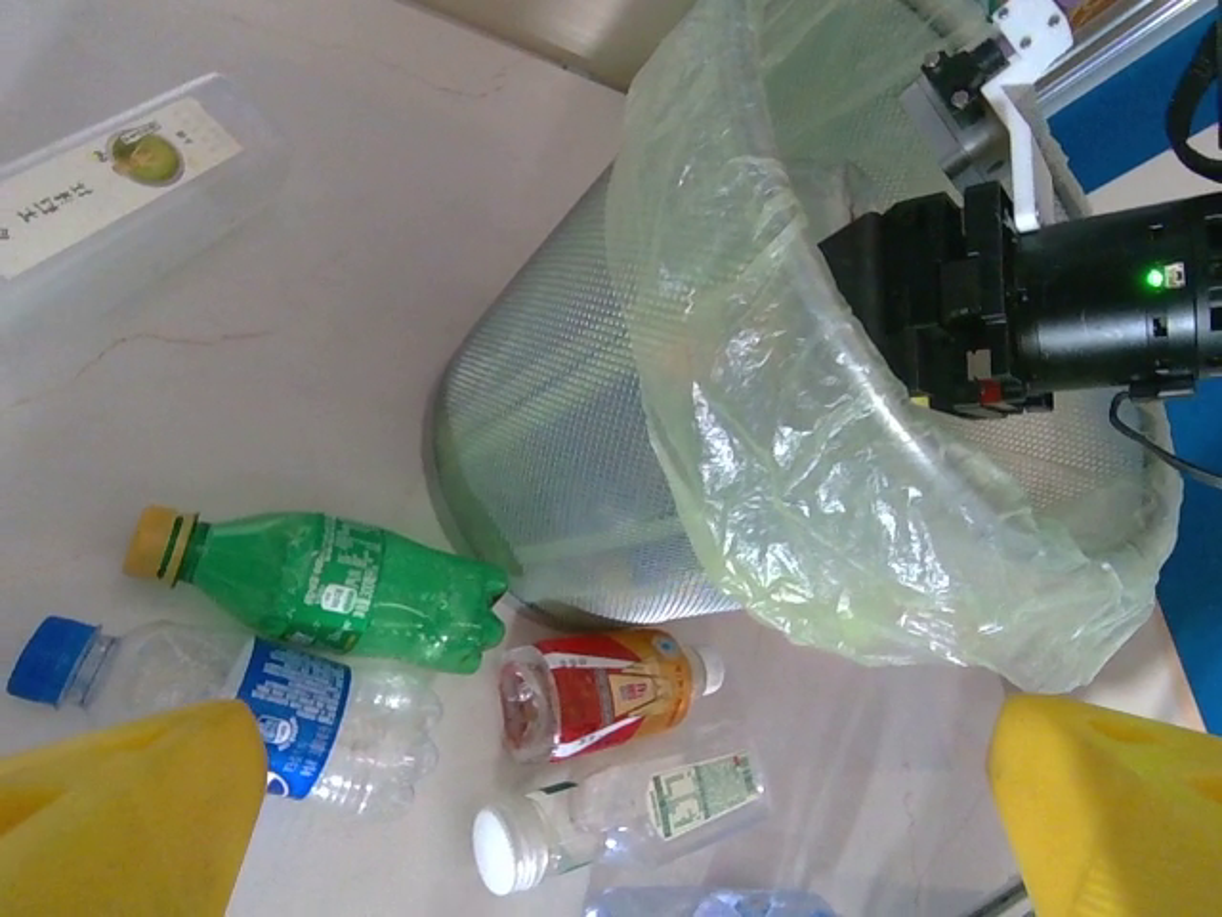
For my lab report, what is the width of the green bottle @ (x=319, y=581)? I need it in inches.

2.1 inches

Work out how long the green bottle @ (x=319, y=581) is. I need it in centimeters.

15.8 centimeters

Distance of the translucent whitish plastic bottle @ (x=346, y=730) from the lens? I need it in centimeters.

30.1 centimeters

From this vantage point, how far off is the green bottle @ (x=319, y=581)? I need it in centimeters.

31.2 centimeters

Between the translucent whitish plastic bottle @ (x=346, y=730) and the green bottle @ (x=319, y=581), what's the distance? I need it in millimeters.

61 millimeters

